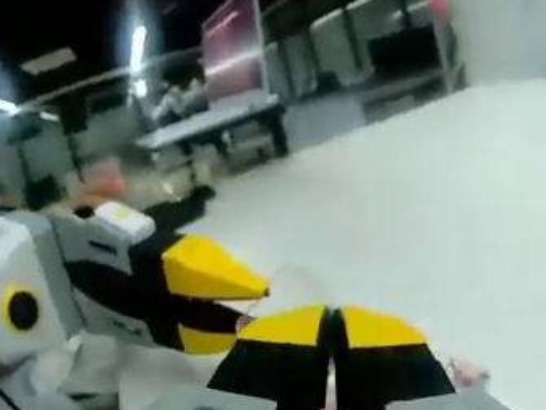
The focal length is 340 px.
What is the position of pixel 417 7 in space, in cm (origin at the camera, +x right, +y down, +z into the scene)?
(147.9, -204.6, 291.6)

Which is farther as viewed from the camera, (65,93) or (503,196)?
(65,93)

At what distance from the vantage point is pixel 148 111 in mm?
4294

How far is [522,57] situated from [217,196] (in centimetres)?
283.9

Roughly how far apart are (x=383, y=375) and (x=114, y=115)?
4685 mm

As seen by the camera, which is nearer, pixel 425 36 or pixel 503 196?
pixel 503 196

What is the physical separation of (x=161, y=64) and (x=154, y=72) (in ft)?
0.460

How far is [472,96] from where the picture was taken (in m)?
0.880

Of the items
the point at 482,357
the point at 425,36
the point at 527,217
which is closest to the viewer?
the point at 482,357

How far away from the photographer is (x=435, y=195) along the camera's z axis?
0.345m

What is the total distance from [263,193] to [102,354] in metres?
0.360

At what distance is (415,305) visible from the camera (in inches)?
8.06

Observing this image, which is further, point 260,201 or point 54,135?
point 54,135

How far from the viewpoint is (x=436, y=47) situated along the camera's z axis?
2.650m

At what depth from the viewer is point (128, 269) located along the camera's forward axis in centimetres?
15.6

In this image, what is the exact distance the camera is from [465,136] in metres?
0.508

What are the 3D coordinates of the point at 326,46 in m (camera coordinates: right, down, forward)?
(0.656, -2.022, 4.011)

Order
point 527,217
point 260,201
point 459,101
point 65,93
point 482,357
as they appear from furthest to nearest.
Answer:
point 65,93 > point 459,101 > point 260,201 > point 527,217 > point 482,357

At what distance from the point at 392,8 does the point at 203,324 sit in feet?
12.842

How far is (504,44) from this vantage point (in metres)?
2.154

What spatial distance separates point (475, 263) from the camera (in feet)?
0.711

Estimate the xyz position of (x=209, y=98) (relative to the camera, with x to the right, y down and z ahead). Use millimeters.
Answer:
(-181, -290, 911)

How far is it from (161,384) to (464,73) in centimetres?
321.5
